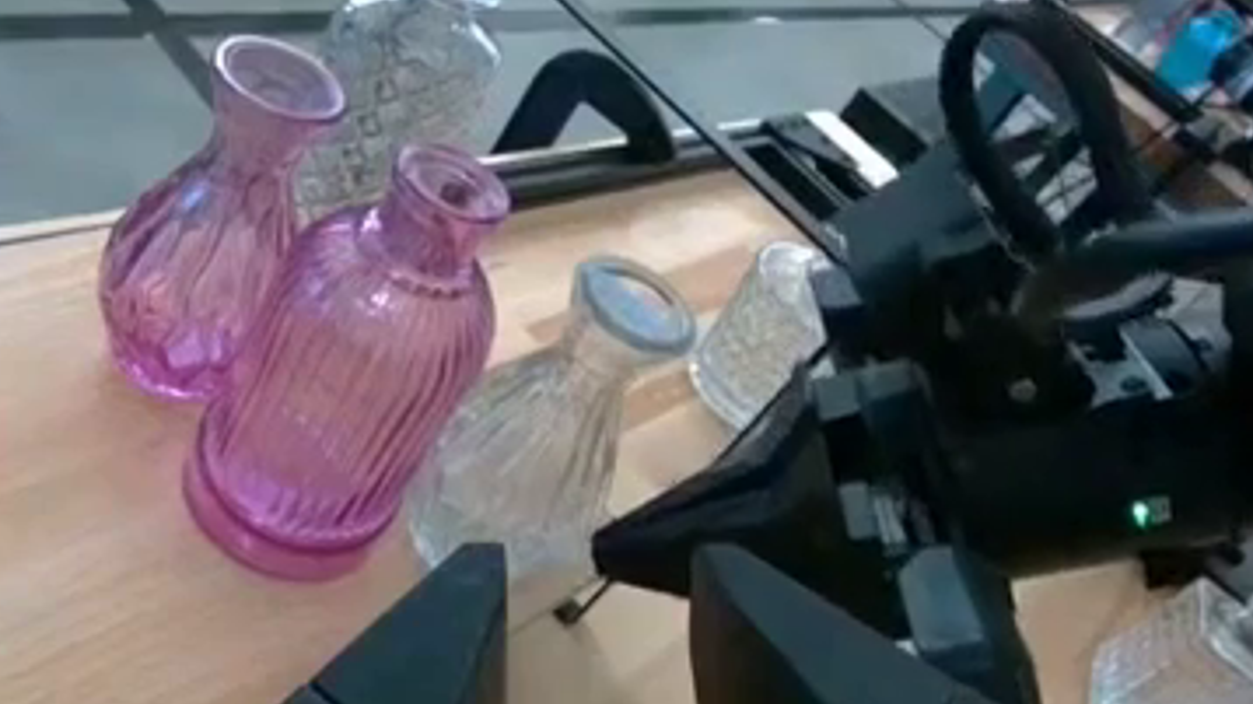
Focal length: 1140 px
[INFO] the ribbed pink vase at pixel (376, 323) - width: 5.8 cm
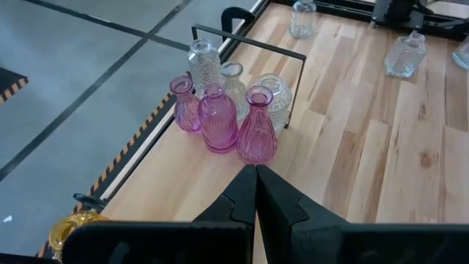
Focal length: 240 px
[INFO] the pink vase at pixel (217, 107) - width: 5.6 cm
